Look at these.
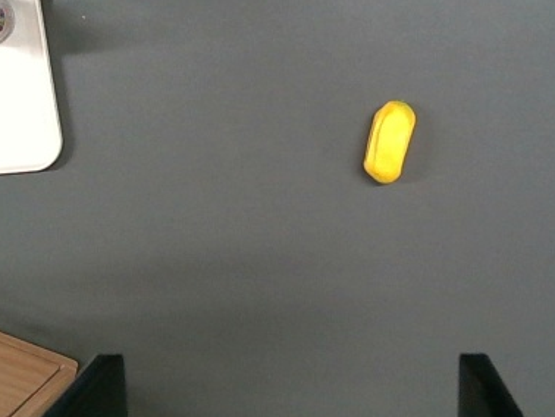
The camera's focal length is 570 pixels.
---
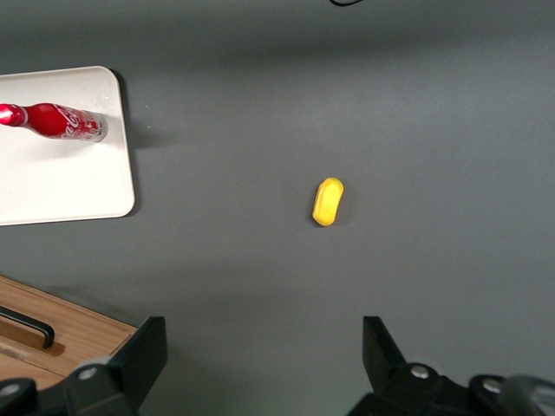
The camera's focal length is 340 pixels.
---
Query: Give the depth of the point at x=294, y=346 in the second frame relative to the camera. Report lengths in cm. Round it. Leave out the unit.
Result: 64
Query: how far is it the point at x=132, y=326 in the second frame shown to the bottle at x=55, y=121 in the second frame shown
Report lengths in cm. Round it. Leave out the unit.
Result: 40
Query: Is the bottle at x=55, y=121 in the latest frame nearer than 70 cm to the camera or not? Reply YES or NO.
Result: YES.
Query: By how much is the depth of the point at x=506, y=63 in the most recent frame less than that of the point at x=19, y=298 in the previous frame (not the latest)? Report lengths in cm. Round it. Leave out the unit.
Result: 12
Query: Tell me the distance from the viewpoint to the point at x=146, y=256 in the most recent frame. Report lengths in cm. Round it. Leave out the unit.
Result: 63
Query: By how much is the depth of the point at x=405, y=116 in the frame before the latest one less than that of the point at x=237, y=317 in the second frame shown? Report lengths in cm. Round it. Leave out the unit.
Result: 9
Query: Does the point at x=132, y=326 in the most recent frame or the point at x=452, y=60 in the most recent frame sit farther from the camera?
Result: point at x=132, y=326 in the most recent frame
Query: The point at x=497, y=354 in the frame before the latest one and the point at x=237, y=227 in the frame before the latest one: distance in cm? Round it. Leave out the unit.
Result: 32
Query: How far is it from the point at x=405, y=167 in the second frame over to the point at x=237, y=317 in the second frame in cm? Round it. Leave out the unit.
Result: 42
